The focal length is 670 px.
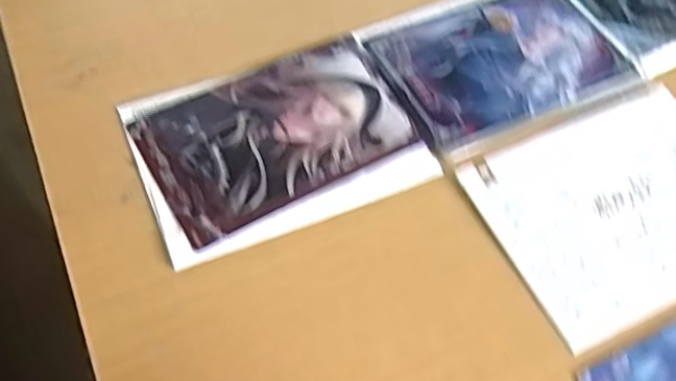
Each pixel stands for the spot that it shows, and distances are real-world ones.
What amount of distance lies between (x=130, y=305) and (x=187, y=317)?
0.104 feet

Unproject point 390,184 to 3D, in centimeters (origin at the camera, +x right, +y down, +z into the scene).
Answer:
(3.3, -0.4, 42.0)

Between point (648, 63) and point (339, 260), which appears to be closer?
point (339, 260)

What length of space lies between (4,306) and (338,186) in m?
1.14

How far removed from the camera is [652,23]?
518 mm

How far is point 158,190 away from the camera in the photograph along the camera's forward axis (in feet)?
1.33

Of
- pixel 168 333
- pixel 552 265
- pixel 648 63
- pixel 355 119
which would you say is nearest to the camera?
pixel 168 333

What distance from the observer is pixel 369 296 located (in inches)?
15.04

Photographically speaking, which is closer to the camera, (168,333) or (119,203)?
(168,333)

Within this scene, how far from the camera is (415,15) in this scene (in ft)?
1.65

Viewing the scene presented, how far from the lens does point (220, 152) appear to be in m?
0.42

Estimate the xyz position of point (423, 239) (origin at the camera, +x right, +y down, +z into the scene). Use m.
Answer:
(0.051, 0.029, 0.403)

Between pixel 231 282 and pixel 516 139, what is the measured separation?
0.21 metres

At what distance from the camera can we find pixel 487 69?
474mm

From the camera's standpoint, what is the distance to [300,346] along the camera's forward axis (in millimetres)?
365

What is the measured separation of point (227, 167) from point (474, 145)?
0.16m

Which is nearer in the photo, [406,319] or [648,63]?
[406,319]

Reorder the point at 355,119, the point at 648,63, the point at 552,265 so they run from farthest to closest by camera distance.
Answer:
1. the point at 648,63
2. the point at 355,119
3. the point at 552,265

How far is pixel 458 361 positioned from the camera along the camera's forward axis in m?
0.37

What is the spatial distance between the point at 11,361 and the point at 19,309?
3.91 inches

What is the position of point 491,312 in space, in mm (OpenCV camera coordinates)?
(87, 69, 384)

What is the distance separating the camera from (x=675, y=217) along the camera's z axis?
42.5 cm

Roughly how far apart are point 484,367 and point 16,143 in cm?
118.7
